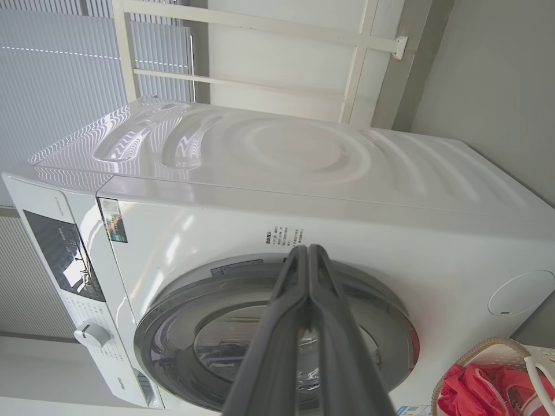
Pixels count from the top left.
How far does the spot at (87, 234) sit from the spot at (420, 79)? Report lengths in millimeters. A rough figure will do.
1088 millimetres.
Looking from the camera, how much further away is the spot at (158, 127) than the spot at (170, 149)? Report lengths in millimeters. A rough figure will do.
88 millimetres.
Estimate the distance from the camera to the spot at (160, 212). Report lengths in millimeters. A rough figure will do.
361 millimetres.
